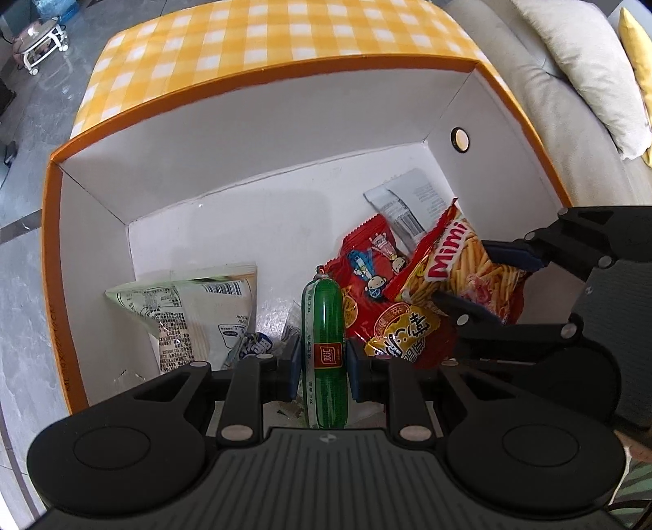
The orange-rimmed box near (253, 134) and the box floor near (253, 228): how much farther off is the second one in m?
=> 0.047 m
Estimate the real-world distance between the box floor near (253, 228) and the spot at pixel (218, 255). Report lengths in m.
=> 0.034 m
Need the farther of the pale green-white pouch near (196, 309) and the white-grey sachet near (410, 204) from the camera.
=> the white-grey sachet
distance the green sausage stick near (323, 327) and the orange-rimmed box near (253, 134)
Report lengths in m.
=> 0.132 m
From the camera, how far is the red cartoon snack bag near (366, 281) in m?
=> 0.204 m
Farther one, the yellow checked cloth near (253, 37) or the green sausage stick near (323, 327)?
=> the yellow checked cloth
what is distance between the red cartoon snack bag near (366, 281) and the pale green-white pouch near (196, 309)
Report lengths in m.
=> 0.111 m
